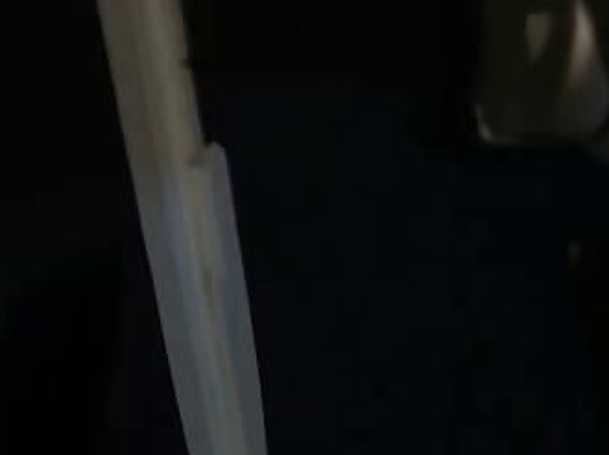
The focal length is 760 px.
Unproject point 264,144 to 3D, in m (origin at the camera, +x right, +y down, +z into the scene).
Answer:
(-0.026, -0.055, 0.488)

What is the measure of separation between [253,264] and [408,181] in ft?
0.390

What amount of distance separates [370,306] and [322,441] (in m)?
0.114

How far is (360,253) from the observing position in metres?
0.511

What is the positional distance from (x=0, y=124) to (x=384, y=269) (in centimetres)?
27.8

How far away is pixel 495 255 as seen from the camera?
50.9 cm

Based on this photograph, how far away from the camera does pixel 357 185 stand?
0.495m

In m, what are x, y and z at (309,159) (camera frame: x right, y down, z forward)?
(0.003, -0.045, 0.490)

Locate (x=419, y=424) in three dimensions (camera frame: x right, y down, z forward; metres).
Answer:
(0.084, 0.144, 0.558)

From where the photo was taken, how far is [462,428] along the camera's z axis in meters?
0.560

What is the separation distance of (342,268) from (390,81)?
131 millimetres

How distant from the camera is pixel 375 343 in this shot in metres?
0.535

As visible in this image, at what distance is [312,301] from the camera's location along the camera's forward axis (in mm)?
524

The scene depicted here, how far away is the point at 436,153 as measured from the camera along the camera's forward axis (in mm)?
486

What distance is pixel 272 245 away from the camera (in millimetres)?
511

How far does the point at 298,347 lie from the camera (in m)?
0.536
